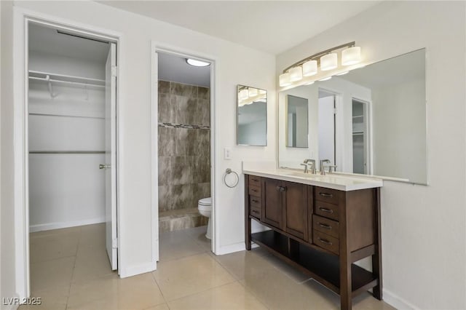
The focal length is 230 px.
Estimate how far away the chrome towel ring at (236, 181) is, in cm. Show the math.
Edge pixels: (230, 168), (230, 188)
Real size: about 21.6 cm
Apparent size = 188 - 168 = 20 px
Distance = focal length * real size / apparent size = 230 * 21.6 / 20 = 248.4 cm
